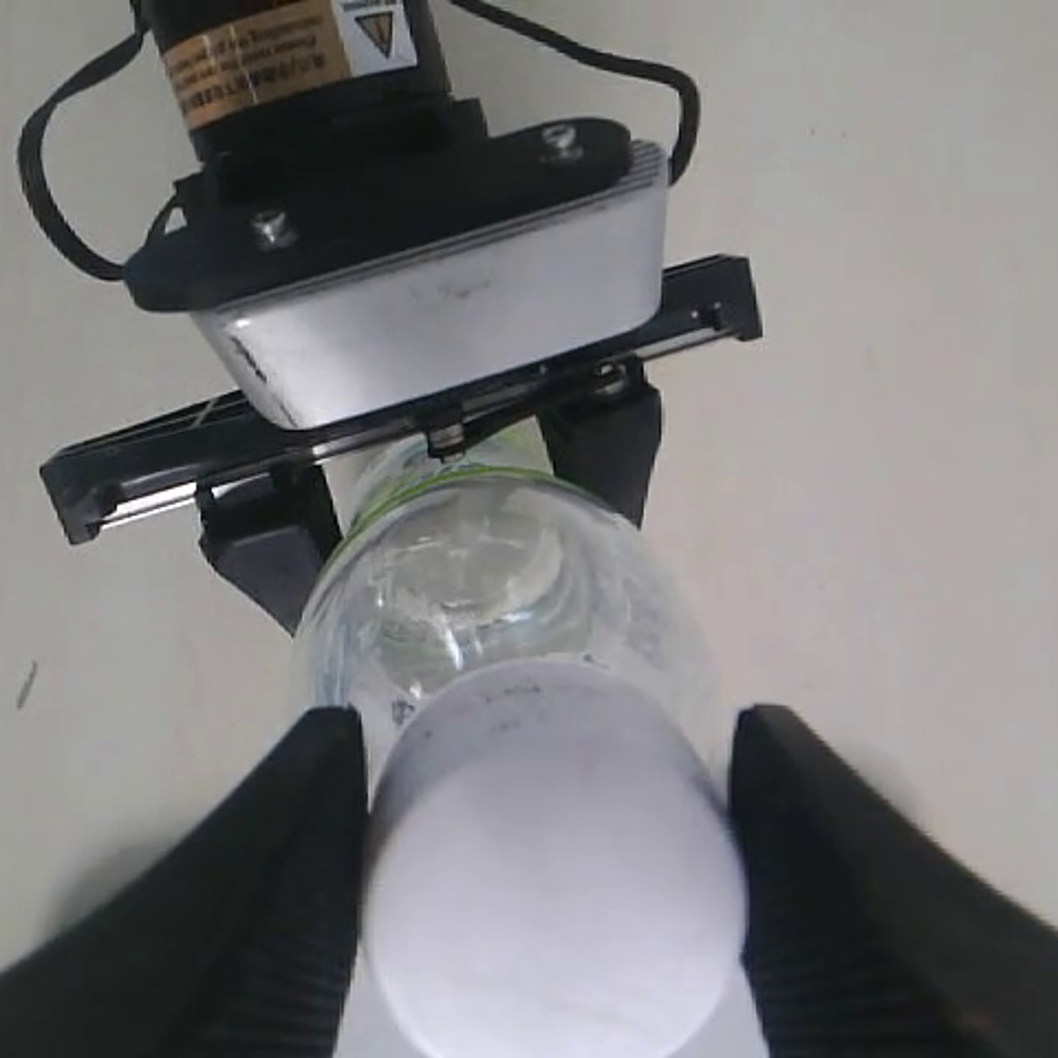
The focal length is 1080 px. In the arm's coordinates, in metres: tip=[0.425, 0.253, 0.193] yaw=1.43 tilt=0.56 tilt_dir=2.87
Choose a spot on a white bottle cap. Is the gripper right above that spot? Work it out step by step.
White bottle cap: pixel (552, 871)
Going straight down, the gripper lands at: (553, 791)
Gap right in the picture ≈ -0.002 m
Gap up in the picture ≈ -0.005 m
Picture right, in the arm's axes = (cos(yaw), sin(yaw)) = (cos(1.43), sin(1.43)) = (0.140, 0.990)
Picture up, in the arm's axes = (-sin(yaw), cos(yaw)) = (-0.990, 0.140)
Move = gap right * picture right + gap up * picture up = -0.002 * (0.140, 0.990) + (-0.005) * (-0.990, 0.140) = (0.005, -0.003) m
Target = tip + move = (0.425, 0.253) + (0.005, -0.003) = (0.430, 0.250) m
Distance to move = sqrt(0.005^2 + (-0.003)^2) = 0.006 m
Lined up (within 0.02 m)? 0.006 < 0.02, so yes
